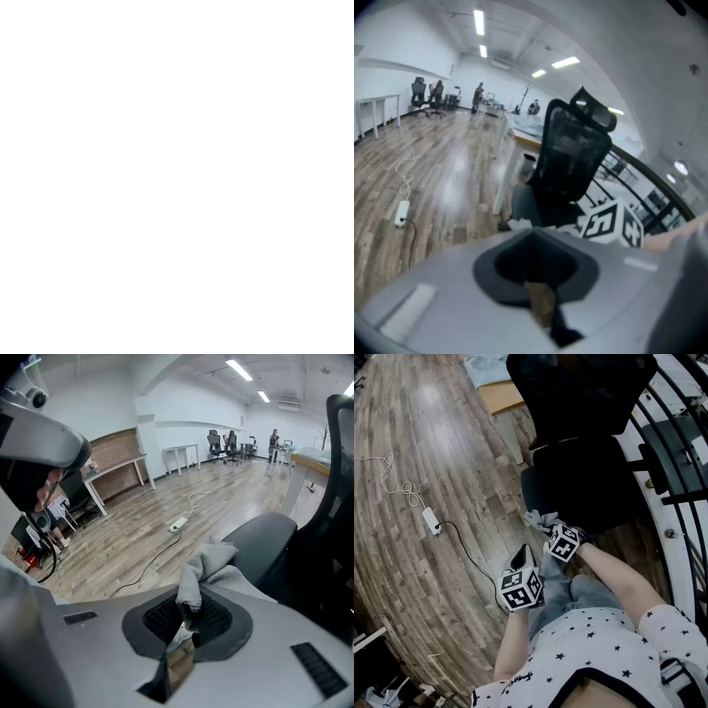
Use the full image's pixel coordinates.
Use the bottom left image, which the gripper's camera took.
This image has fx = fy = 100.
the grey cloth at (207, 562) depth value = 11.0 centimeters.
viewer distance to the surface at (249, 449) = 332.0 centimeters.
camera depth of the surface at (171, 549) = 95.7 centimeters.
